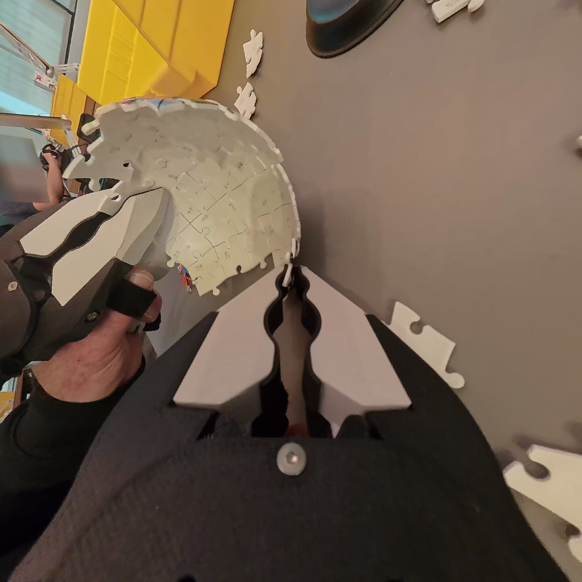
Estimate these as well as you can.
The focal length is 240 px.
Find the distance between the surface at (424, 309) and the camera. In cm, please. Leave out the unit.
10.6
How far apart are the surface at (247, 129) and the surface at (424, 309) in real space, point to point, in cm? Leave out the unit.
11.1
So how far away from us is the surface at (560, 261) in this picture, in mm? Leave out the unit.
80
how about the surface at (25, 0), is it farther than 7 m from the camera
no
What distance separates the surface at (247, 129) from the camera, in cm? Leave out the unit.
10.8
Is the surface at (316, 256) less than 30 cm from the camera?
yes
